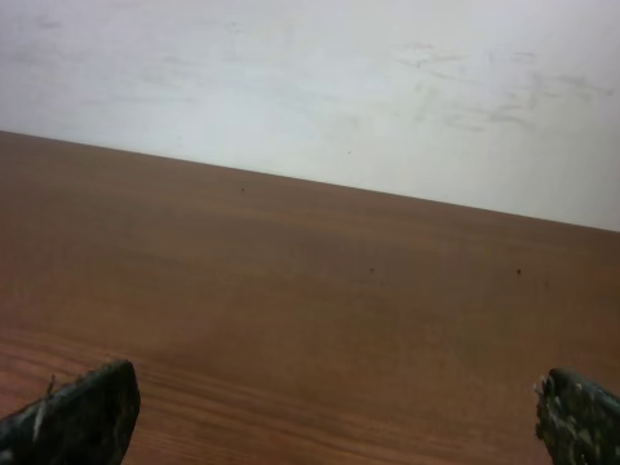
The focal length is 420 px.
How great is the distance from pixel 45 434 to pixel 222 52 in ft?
1.949

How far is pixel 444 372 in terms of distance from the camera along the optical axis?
1.066ft

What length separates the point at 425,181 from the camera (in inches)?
23.77

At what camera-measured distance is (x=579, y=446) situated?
0.077m

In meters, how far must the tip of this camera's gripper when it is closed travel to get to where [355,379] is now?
0.236

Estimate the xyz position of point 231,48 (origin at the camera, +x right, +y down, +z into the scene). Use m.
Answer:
(-0.105, -0.252, 0.582)

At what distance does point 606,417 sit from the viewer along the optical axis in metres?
0.069

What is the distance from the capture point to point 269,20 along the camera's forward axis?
1.813 ft

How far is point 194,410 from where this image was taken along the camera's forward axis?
0.943ft

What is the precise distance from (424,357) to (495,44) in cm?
39.8

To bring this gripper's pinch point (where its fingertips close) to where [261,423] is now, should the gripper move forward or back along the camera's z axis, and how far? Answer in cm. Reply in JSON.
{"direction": "forward", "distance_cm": 18.6}

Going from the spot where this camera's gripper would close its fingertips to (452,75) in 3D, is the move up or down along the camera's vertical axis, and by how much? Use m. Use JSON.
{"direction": "up", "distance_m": 0.239}

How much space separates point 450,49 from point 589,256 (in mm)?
317

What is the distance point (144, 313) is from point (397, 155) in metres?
0.394

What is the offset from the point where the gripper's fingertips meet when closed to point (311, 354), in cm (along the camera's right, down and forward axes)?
(-0.5, 6.3, 24.1)

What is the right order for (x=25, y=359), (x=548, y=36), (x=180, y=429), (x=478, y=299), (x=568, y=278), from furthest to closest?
(x=548, y=36), (x=568, y=278), (x=478, y=299), (x=25, y=359), (x=180, y=429)

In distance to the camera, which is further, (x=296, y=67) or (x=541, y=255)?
(x=296, y=67)

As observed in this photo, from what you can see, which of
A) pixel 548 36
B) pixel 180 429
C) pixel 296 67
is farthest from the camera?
pixel 296 67

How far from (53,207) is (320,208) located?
32.2 cm

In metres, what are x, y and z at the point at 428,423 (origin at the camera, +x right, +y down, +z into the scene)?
(0.082, 0.132, 0.285)

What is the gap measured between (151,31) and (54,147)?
24.8cm

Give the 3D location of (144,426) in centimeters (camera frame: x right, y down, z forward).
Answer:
(-10.5, 12.4, 27.5)

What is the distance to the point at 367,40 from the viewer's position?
21.08 inches

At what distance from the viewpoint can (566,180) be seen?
554mm

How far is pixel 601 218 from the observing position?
1.861 feet

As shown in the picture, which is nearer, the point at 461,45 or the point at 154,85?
the point at 461,45
